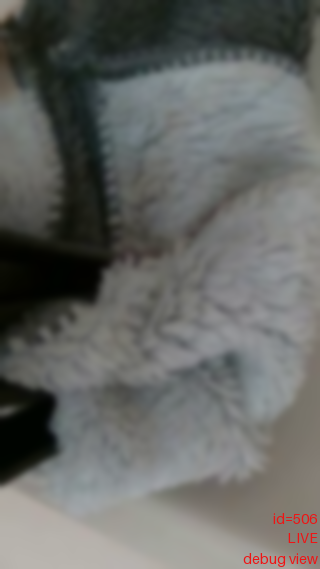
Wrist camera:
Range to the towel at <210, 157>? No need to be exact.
11 centimetres
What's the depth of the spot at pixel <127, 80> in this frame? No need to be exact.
11 centimetres
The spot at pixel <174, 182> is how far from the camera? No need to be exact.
11 centimetres
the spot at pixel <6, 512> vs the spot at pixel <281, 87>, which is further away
the spot at pixel <6, 512>
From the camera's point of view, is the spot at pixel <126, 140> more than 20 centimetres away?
no
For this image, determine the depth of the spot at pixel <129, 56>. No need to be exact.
12 centimetres
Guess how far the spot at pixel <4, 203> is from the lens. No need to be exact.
11 centimetres
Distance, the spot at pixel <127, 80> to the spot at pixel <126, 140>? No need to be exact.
1 centimetre
